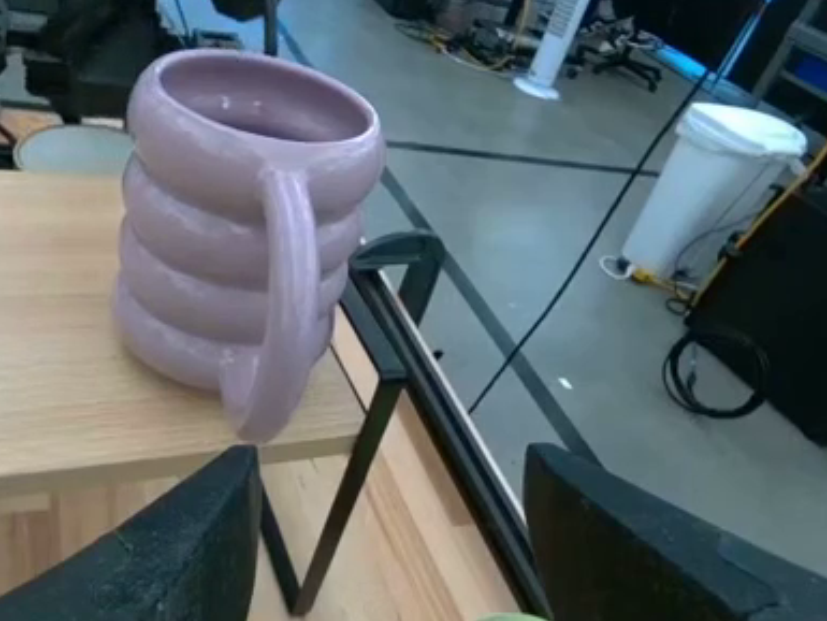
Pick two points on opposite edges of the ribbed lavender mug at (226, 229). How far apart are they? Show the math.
Real size ≈ 12.2 cm
Endpoints: (180, 381), (279, 60)
Size in the image = sqrt((279 - 180)^2 + (381 - 60)^2) = 336 px
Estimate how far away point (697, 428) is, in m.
2.161
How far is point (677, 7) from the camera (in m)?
4.616
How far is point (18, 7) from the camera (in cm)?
41.4
